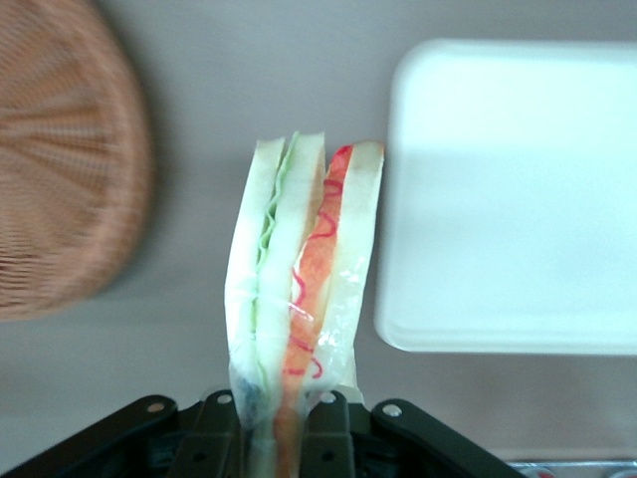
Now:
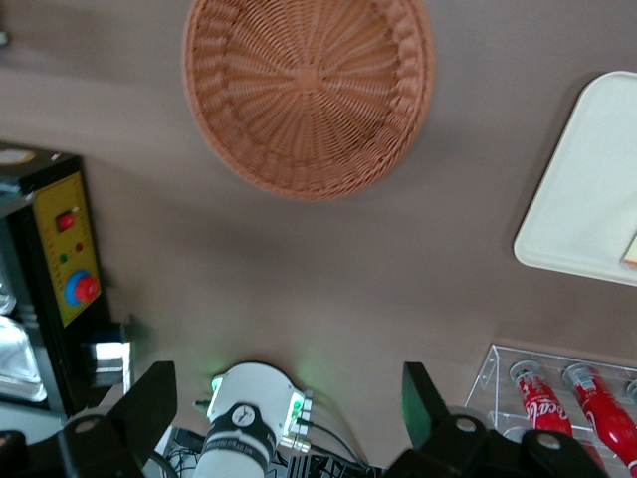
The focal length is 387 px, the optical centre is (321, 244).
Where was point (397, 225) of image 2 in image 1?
[203, 326]
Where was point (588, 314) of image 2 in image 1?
[521, 398]
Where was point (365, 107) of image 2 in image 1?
[79, 160]
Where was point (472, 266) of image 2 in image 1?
hidden
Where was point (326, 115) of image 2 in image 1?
[23, 182]
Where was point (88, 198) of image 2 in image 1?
out of view
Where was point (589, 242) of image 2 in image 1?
[489, 300]
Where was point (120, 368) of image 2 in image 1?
out of view
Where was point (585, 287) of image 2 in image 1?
[504, 363]
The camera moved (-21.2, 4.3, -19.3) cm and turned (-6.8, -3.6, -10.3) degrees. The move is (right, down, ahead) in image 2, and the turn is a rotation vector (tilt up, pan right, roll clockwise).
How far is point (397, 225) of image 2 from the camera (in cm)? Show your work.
In image 1: (203, 326)
Lens distortion: small
Corrected for the turn = (203, 326) rotated by (6.8, 3.6, 10.3) degrees = (222, 259)
Disparity in x = 222 - 397 = -175 px
Pixels from centre = 222 - 321 = -99 px
Depth = (focal length * move right - pixels from centre * move ahead) / disparity = (387 * (-21.2) - (-99) * (-19.3)) / (-175) = (-8204.4 - 1910.7) / (-175) = -10115.1 / (-175) = 57.8 cm
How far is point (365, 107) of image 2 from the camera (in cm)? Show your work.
In image 1: (79, 160)
Lens distortion: small
Corrected for the turn = (79, 160) rotated by (6.8, 3.6, 10.3) degrees = (126, 74)
Disparity in x = 126 - 365 = -239 px
Pixels from centre = 126 - 321 = -195 px
Depth = (focal length * move right - pixels from centre * move ahead) / disparity = (387 * (-21.2) - (-195) * (-19.3)) / (-239) = (-8204.4 - 3763.5) / (-239) = -11967.9 / (-239) = 50.1 cm
